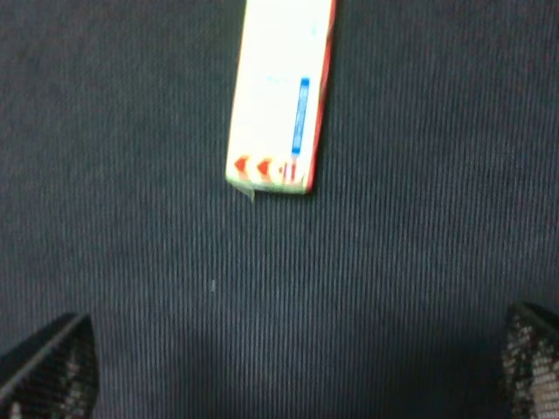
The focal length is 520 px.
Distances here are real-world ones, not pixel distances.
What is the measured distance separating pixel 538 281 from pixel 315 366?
86 millimetres

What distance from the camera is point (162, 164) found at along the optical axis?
18.8cm

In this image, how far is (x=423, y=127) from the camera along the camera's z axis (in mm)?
185

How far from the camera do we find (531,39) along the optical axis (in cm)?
18.4

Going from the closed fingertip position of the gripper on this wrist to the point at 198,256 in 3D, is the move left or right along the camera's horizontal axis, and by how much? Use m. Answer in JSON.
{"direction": "left", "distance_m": 0.034}

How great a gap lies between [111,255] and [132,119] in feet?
0.163

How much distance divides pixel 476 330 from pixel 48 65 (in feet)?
0.588

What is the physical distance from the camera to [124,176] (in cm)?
18.9

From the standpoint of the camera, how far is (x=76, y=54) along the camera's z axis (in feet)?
0.606

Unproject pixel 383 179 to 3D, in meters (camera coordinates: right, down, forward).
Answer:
(0.037, -0.012, 0.187)

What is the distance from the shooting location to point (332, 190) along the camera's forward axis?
18.8cm

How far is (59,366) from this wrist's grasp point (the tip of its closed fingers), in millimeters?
50

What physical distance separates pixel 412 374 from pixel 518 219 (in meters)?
0.067

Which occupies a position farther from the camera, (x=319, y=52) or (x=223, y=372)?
(x=223, y=372)

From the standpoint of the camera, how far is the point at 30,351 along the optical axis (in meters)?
0.098

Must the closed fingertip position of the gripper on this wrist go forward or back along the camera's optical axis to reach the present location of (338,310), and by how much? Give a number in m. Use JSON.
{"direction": "forward", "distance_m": 0.073}

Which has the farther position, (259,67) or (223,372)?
(223,372)

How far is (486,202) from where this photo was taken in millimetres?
188

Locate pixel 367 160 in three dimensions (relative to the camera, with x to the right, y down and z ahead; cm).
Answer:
(3.2, -1.9, 18.6)

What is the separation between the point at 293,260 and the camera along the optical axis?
191 mm

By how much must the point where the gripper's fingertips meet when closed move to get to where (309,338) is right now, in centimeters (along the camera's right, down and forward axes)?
(0.7, 1.5, 7.4)

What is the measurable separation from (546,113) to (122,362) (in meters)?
0.177

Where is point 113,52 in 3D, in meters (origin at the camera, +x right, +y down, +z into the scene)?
(-0.057, -0.056, 0.184)

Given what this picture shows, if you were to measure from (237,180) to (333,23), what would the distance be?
0.200 ft
